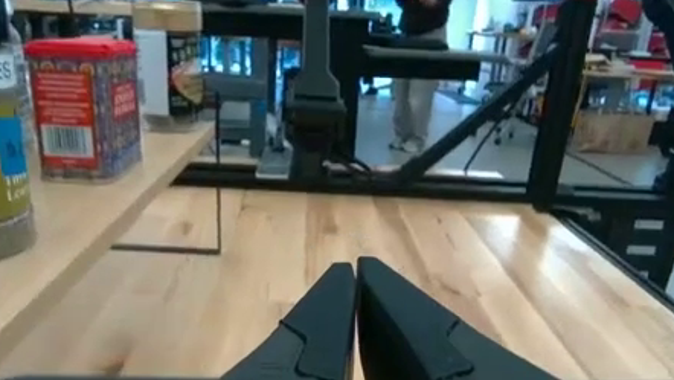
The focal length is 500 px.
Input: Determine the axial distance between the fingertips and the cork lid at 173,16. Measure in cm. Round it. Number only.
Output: 36
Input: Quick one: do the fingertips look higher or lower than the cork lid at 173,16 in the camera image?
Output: Lower.
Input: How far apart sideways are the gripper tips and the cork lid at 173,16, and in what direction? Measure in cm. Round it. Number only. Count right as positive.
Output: -13
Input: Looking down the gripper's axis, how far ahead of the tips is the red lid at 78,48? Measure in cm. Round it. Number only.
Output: 20
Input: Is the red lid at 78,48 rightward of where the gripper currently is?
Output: No.
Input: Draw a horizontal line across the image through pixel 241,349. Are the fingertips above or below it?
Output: Above.
